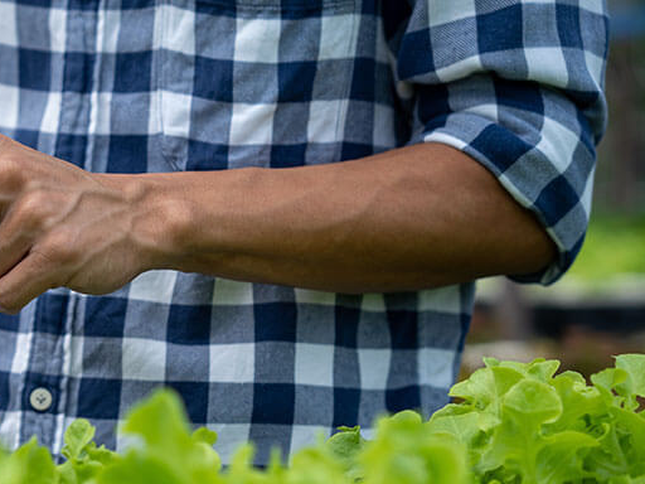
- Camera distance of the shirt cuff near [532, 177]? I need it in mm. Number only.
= 1042
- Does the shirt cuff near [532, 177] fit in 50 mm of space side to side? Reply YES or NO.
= NO
